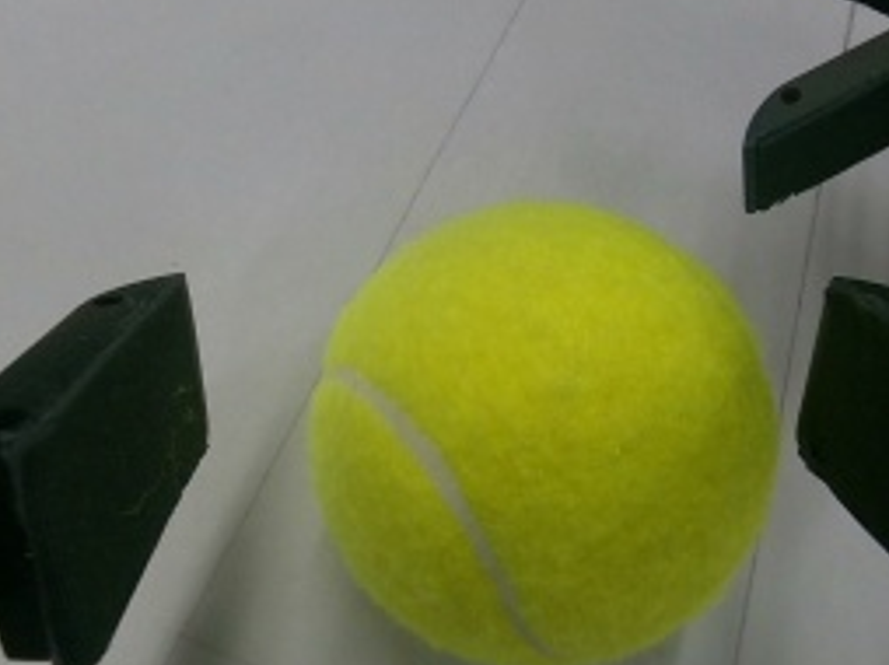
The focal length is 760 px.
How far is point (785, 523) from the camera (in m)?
0.156
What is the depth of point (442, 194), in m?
0.172
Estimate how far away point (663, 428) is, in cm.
8.3
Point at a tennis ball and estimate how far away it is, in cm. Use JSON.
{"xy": [544, 446], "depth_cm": 8.1}
